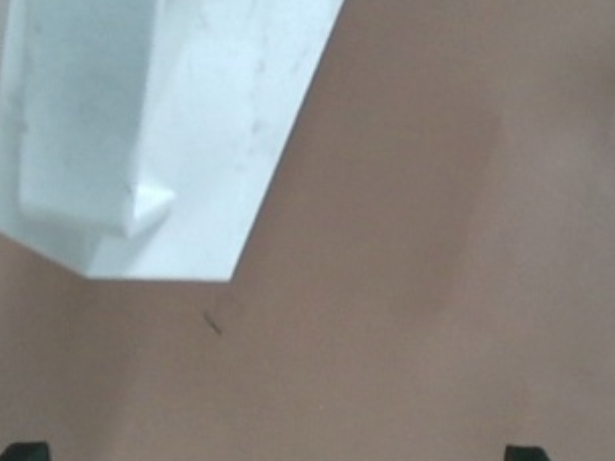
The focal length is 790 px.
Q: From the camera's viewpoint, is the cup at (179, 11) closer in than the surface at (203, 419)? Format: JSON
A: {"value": true}
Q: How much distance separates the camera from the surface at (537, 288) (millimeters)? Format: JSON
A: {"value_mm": 651}
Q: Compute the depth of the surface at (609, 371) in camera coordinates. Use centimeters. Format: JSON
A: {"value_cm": 68.7}
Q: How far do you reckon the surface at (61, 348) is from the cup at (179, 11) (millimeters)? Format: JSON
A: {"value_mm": 324}
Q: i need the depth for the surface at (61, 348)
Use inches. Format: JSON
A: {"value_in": 19.5}
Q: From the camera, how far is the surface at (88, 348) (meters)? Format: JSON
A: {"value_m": 0.503}
